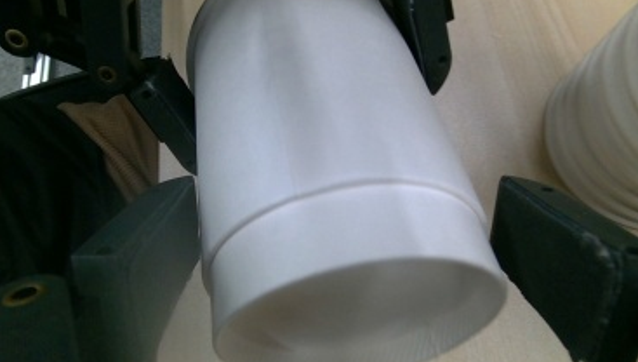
(1) How far is the spot at pixel column 534, row 133 from where the picture was taken? I need it in millimetres. No need to be exact.
Solution: 184
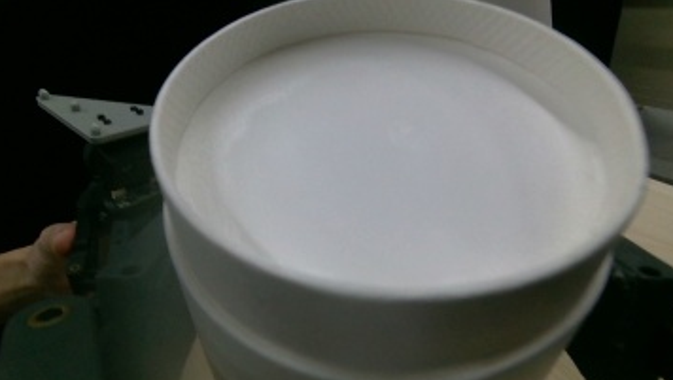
(2) How far is the spot at pixel column 607, row 50 from where the picture was taken? I need it in millimetres. No need to be exact.
Solution: 1275
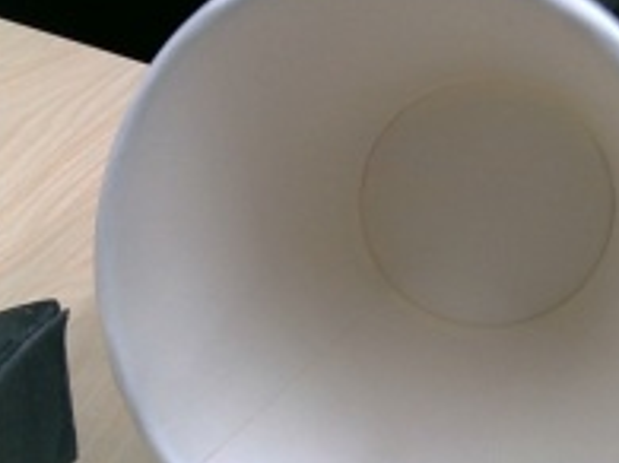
(3) How far is the spot at pixel column 601, row 252 from where the picture was taken? I need it in millimetres. No need to be exact.
Solution: 145
